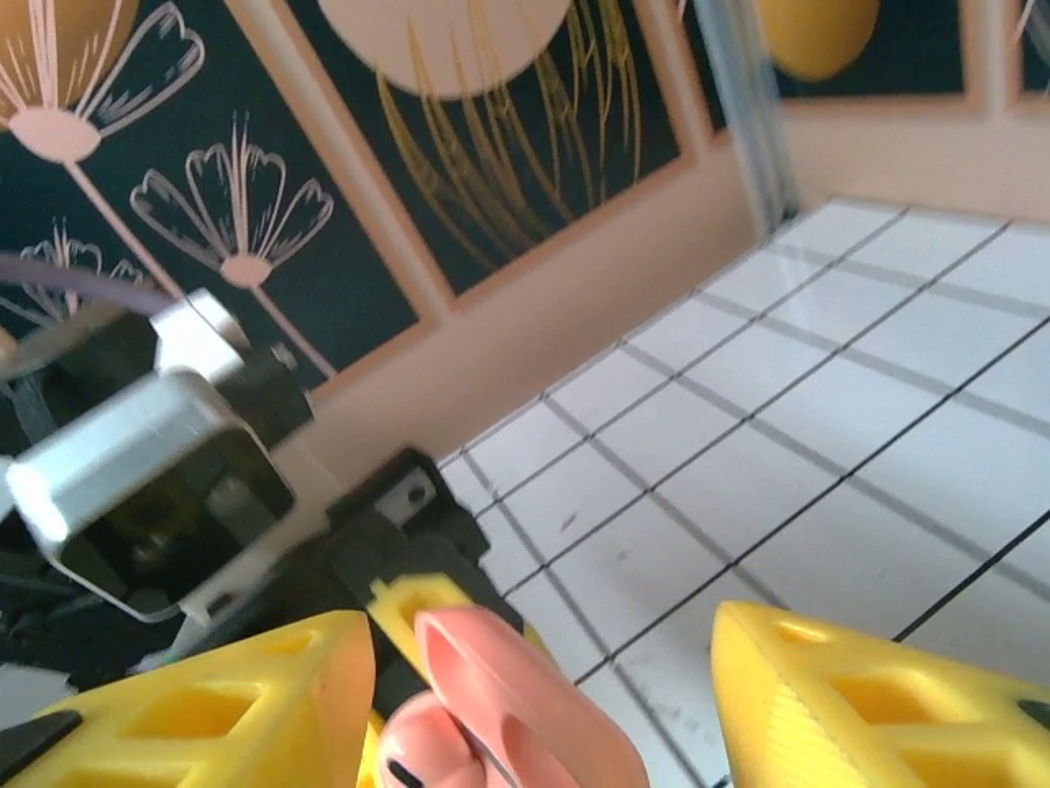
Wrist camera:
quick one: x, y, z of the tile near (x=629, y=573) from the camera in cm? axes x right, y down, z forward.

(7.3, 12.1, 45.4)

